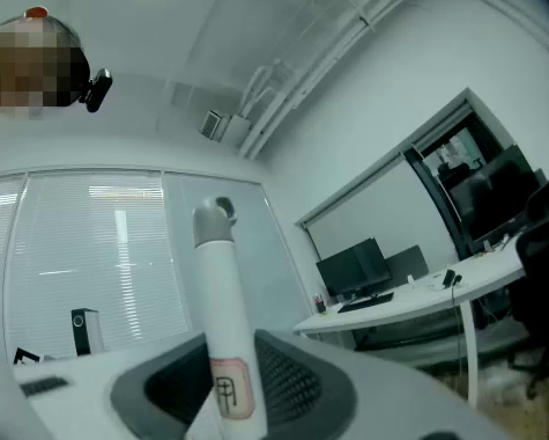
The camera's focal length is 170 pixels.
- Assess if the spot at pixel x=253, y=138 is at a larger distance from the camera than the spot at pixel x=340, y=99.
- Yes.
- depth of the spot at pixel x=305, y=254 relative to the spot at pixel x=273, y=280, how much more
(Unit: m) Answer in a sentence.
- Taking the spot at pixel x=273, y=280 as the reference, the spot at pixel x=305, y=254 is farther away by 0.45 m.
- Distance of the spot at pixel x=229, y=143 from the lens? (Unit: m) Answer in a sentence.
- The distance from the camera to the spot at pixel x=229, y=143 is 2.20 m.
